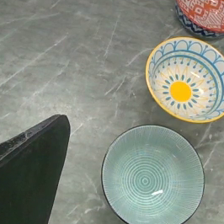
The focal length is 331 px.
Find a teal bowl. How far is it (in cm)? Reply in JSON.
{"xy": [152, 177], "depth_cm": 39.2}
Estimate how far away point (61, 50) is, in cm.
45.0
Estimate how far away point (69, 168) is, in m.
0.386
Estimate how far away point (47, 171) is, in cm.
12.3
